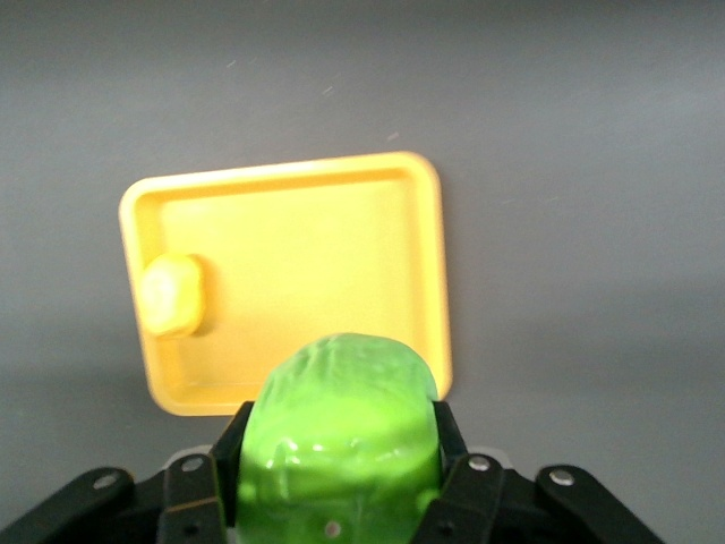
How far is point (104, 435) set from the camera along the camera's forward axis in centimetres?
53.2

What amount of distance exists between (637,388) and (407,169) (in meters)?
0.33

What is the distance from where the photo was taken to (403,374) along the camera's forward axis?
15.5cm

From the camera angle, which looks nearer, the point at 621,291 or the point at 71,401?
the point at 621,291

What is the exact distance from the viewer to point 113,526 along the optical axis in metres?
0.10

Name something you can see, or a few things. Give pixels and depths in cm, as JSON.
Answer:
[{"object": "green apple", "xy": [340, 438], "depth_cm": 12.3}]

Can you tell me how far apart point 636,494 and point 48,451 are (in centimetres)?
69.7

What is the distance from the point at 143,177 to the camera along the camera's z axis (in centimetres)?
47.6

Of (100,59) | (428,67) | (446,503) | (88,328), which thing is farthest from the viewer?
(88,328)

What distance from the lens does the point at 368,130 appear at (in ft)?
1.46

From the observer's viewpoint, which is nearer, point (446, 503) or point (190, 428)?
point (446, 503)

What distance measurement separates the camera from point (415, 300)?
462 mm

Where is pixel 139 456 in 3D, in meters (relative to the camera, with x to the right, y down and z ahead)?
(-0.275, 0.223, 0.531)

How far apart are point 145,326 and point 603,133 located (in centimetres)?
49.4

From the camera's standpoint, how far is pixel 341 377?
5.70 inches

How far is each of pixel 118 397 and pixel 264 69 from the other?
0.41m

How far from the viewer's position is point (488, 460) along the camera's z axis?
0.11 m

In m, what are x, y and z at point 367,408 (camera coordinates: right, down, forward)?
(0.001, 0.040, 0.131)
